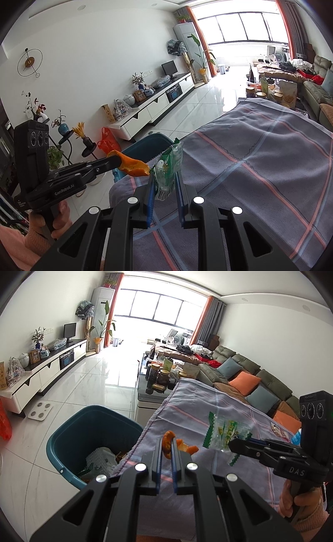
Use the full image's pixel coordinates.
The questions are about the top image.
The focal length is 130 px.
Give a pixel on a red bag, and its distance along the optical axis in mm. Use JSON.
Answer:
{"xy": [108, 139], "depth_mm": 1593}

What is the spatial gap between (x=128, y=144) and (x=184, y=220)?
1.839 meters

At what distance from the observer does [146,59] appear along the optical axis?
204.2 cm

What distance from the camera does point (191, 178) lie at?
0.184 m

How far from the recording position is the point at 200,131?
0.258 m

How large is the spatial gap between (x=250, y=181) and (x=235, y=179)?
24 millimetres

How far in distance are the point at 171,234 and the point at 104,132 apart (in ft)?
5.738

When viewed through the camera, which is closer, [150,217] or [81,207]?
[150,217]

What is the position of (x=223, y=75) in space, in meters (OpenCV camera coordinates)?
(1.673, -1.924, 2.978)

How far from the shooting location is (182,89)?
2339mm

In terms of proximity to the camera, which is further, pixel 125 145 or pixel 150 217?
pixel 125 145

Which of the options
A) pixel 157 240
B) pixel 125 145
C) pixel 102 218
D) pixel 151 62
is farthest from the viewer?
pixel 151 62

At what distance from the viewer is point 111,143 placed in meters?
1.614

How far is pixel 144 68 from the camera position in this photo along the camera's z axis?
205.0 centimetres

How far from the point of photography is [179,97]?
7.503 ft

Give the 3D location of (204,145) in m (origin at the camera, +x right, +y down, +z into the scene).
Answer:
(0.074, 0.004, 0.231)

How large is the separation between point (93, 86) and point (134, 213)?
1.910m

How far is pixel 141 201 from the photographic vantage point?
0.081 metres
